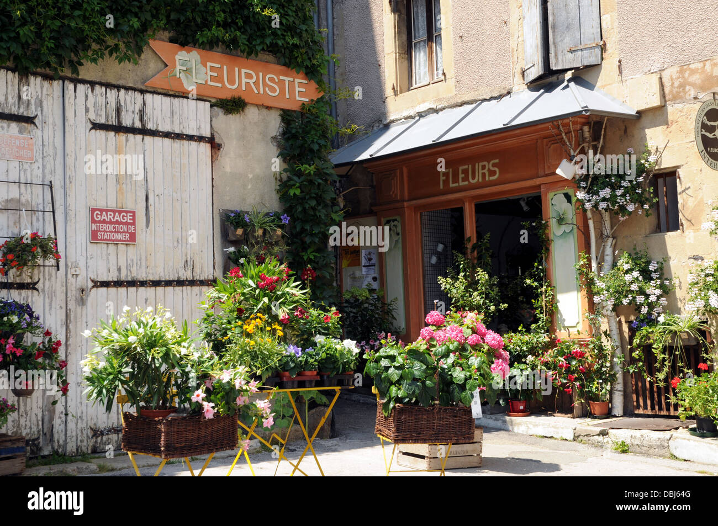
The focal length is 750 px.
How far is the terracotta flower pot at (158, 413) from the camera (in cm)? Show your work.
Endpoints: (140, 412), (176, 410)
True size: about 23.8 cm
Apparent size = sqrt((176 - 140)^2 + (412 - 410)^2) = 36 px
Depth = focal length * true size / apparent size = 750 * 23.8 / 36 = 495.8 cm
